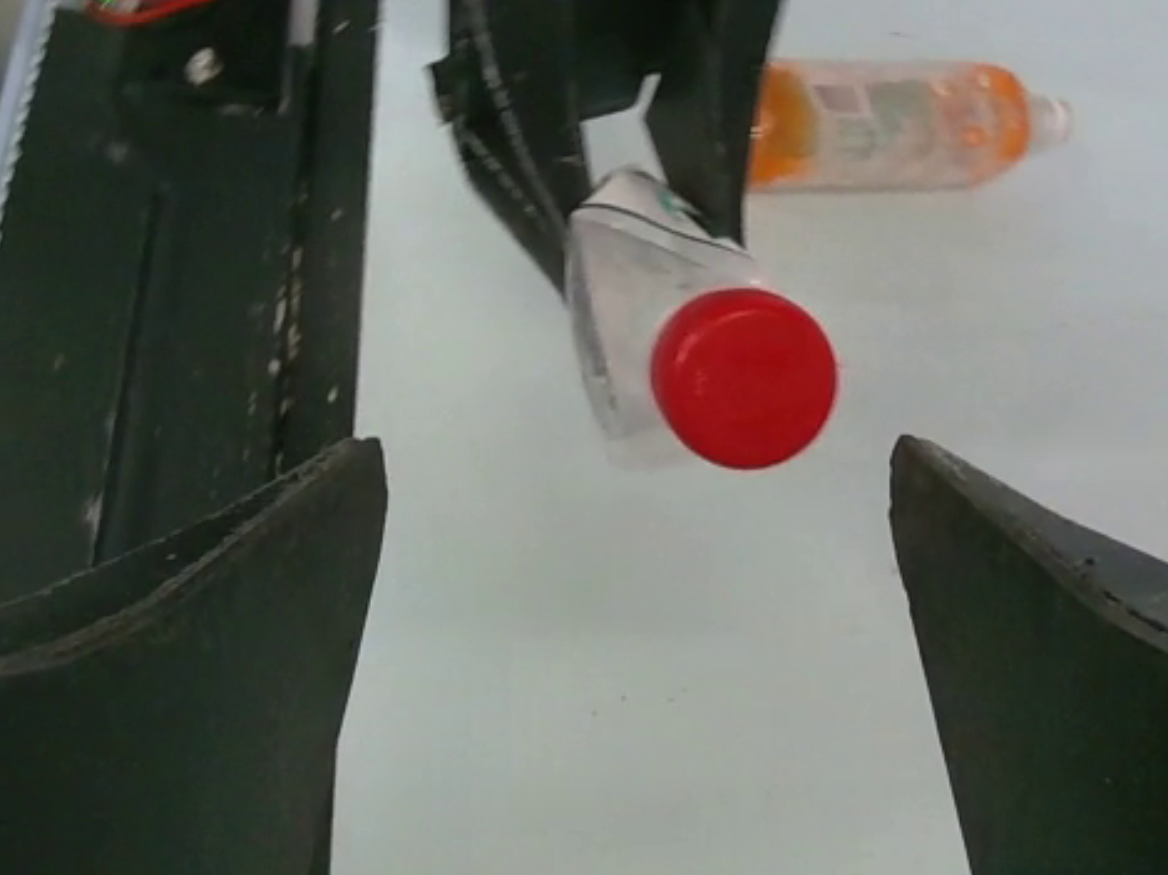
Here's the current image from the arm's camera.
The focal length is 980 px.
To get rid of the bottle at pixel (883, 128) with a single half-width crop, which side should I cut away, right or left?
Right

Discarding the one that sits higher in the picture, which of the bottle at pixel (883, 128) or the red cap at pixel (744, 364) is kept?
The red cap

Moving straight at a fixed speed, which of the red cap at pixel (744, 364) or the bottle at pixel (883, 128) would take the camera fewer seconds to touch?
The red cap

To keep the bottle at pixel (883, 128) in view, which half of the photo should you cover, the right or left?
Left

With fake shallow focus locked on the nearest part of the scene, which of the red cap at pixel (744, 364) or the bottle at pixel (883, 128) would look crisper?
The red cap

